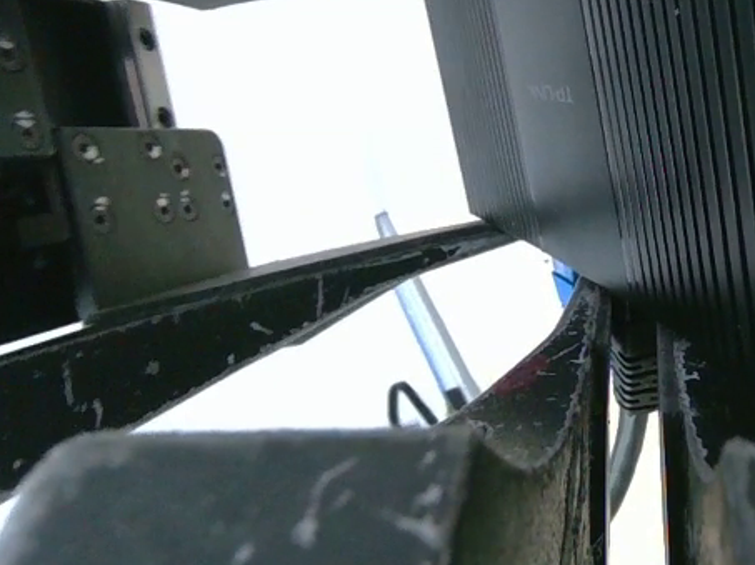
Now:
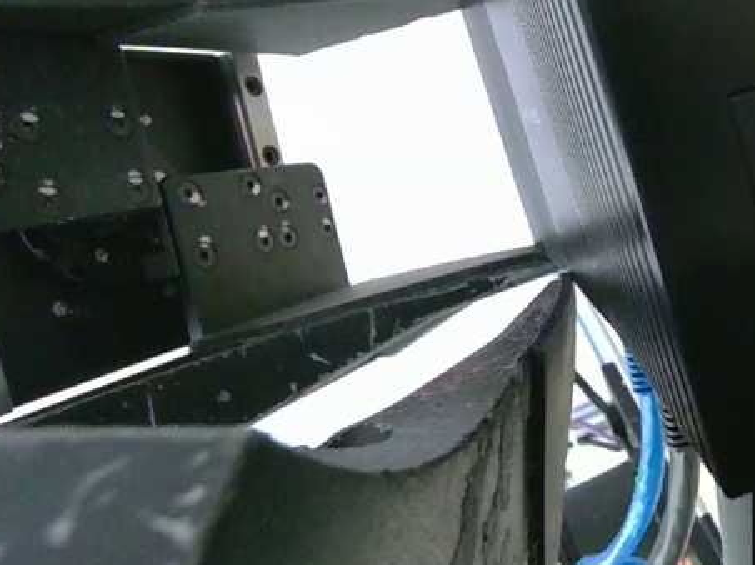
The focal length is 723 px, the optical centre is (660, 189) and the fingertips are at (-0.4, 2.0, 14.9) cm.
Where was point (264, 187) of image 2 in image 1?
[163, 150]
